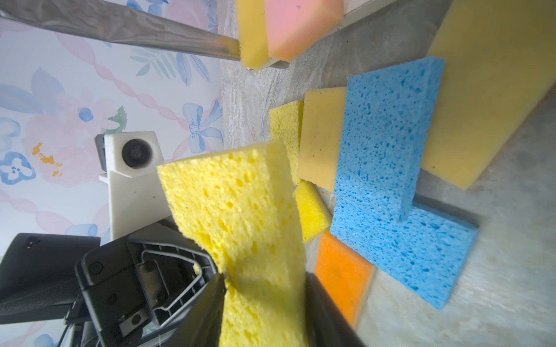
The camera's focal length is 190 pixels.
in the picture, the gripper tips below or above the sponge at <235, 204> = Below
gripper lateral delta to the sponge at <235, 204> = Left: 1.0 cm
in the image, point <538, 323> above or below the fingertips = Below
